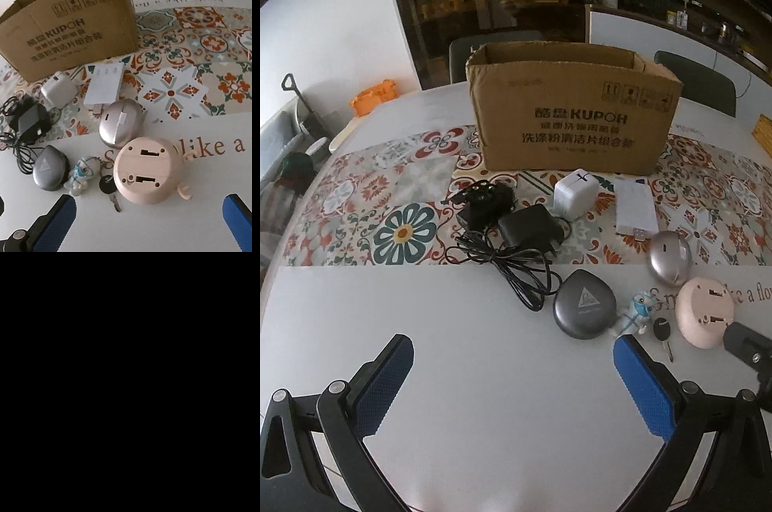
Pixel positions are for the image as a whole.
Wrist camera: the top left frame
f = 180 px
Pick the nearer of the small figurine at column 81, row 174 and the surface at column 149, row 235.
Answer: The surface at column 149, row 235
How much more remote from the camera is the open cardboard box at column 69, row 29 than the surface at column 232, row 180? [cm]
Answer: 6.6 centimetres
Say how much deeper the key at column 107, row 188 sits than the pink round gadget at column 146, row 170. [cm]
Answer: 3.3 centimetres
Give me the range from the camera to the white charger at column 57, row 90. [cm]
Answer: 25.2 centimetres
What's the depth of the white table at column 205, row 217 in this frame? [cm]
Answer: 16.2 centimetres
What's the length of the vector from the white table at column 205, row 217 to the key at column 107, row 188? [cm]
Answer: 11.5 centimetres
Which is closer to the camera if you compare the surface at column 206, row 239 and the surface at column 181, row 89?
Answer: The surface at column 206, row 239
